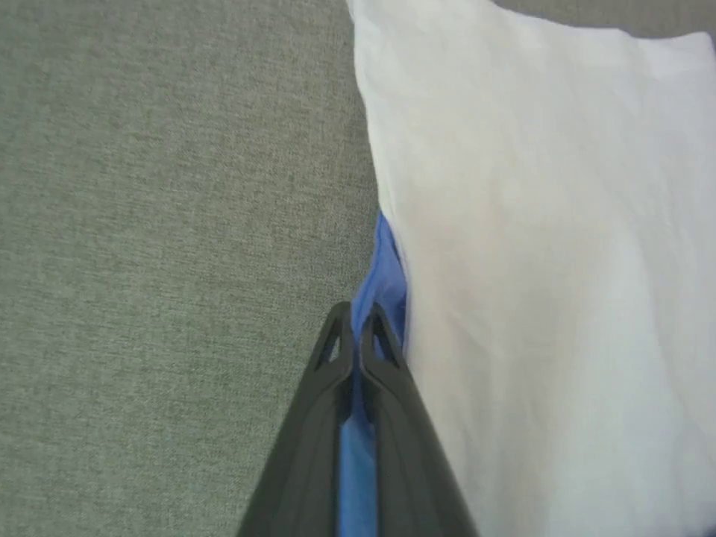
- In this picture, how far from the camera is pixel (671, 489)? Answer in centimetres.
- About 15.4 centimetres
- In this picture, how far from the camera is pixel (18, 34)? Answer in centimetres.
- About 14.2 centimetres
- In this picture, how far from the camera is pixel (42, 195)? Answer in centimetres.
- About 14.0 centimetres
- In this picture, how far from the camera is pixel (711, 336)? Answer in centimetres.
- About 16.1 centimetres
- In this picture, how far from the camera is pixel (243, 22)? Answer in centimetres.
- About 15.1 centimetres
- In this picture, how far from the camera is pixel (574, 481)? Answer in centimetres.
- About 15.0 centimetres
